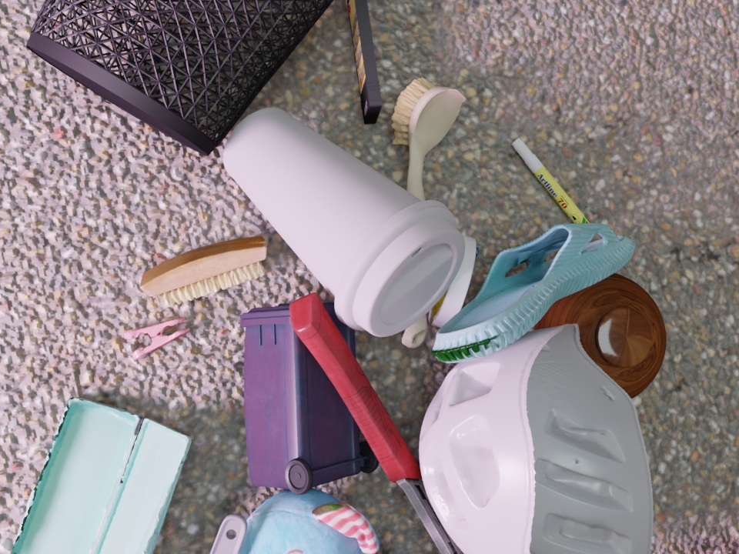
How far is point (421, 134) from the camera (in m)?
0.666
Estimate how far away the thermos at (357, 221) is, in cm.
63.2
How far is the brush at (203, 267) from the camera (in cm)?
66.6
